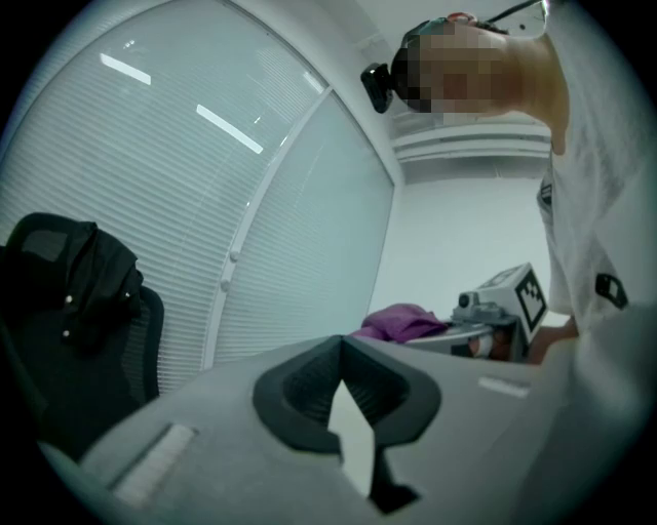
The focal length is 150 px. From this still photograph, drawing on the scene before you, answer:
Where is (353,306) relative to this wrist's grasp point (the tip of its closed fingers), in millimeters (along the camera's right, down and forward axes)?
(125, 294, 1020)

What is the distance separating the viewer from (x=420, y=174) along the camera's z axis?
173.7 centimetres

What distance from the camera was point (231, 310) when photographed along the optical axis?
1.693 feet

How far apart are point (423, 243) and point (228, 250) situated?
1509 mm

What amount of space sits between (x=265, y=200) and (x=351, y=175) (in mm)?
657

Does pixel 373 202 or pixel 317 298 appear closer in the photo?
pixel 317 298

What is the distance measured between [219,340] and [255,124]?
88.6 centimetres

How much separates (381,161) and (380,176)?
0.17 m

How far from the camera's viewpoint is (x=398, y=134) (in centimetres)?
161.7

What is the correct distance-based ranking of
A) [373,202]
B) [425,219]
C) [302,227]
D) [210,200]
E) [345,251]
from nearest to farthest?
[210,200]
[302,227]
[345,251]
[373,202]
[425,219]

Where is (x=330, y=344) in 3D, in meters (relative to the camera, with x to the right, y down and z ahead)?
(-0.004, 0.058, 0.099)

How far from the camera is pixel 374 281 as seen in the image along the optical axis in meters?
1.34

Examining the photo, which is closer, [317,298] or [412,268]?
[317,298]

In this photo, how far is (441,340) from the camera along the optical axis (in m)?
0.11

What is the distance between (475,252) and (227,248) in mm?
1716

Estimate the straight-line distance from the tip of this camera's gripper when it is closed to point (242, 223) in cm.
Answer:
57.5

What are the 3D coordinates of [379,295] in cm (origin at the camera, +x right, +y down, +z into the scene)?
(38.8, 32.3, 133.9)

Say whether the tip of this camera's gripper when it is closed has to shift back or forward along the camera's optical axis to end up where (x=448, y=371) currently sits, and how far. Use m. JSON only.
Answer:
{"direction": "back", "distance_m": 0.062}

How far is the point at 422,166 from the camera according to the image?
1.77 meters

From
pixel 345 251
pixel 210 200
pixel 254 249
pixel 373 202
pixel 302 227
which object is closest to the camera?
pixel 210 200

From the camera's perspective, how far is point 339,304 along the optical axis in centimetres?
100.1

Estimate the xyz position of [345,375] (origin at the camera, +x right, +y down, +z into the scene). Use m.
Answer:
(0.007, 0.084, 0.097)

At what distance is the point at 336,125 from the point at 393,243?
1.15 m

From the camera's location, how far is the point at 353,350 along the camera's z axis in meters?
0.09

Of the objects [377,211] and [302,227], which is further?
[377,211]

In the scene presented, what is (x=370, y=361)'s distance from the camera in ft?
0.25

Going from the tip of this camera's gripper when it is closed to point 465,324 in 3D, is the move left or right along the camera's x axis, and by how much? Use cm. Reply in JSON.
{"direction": "right", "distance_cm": 14.4}
